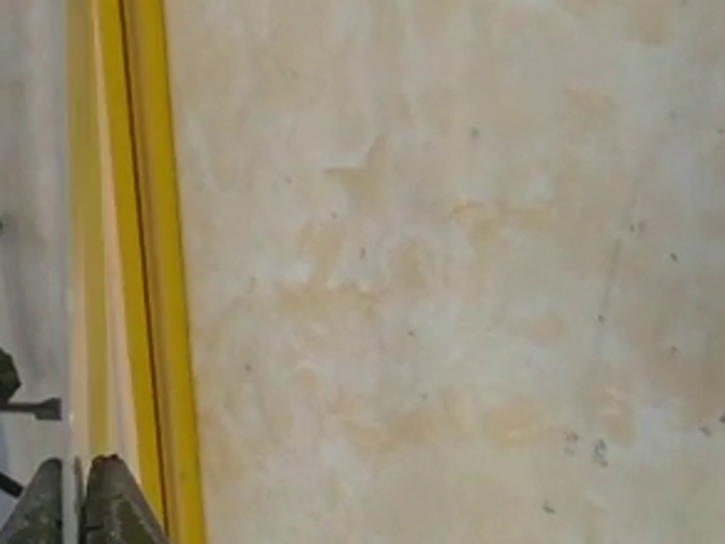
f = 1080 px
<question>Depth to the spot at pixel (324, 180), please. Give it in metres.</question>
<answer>0.26 m.</answer>
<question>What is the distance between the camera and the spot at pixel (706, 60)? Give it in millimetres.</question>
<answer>164 mm.</answer>
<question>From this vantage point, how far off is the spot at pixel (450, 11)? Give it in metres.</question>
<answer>0.21 m.</answer>
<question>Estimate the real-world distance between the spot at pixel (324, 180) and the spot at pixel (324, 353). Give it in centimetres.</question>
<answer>4 cm.</answer>
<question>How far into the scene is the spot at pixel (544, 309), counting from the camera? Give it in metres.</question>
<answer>0.20 m.</answer>
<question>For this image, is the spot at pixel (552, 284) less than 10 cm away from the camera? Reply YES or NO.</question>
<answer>NO.</answer>
